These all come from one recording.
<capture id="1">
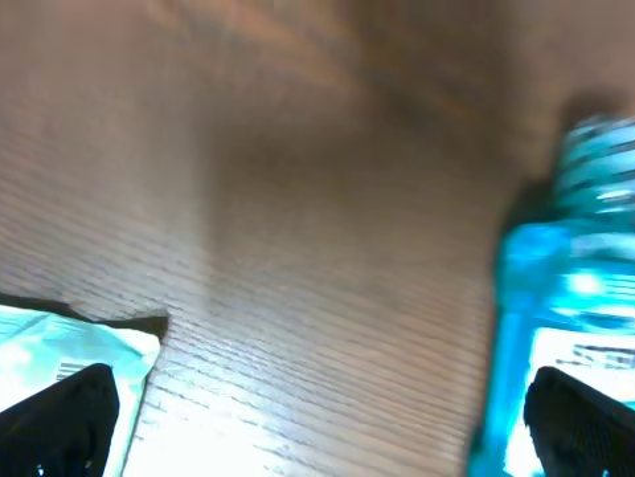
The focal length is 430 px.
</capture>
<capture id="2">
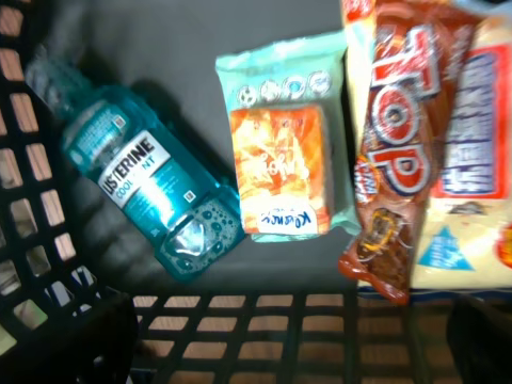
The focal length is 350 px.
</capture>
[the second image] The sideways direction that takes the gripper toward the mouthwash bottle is left.
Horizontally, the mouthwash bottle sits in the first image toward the right.
